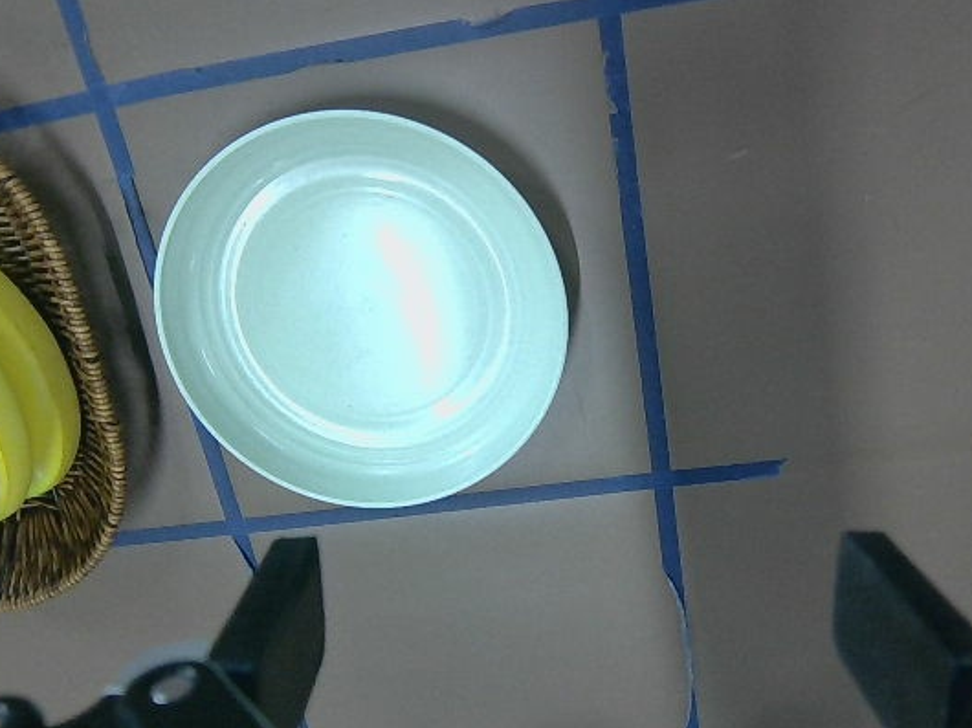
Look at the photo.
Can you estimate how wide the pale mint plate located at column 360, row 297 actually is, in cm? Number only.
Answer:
19.6
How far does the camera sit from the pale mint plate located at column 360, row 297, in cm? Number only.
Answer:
41.9
